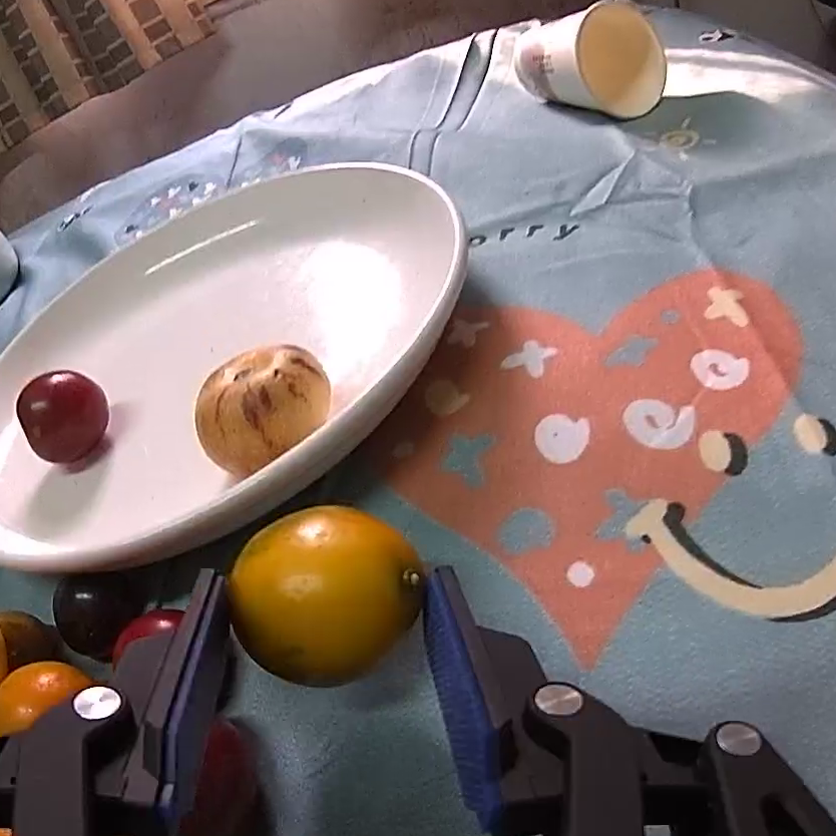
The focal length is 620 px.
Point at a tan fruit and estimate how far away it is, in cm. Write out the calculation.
Location: (269, 396)
Edges: (200, 444), (319, 365)
Size in pixels = √((319 − 200)² + (444 − 365)²) = 143 px
Real size ≈ 4.3 cm
Distance from the camera = focal length × real size / size in pixels = 620 × 4.3 / 143 = 18.6 cm
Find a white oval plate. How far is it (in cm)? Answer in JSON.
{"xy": [341, 261], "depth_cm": 28.4}
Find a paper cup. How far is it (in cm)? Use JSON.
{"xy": [602, 57], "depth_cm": 27.8}
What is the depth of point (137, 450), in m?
0.244
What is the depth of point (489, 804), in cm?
6.3
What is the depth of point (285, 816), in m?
0.127
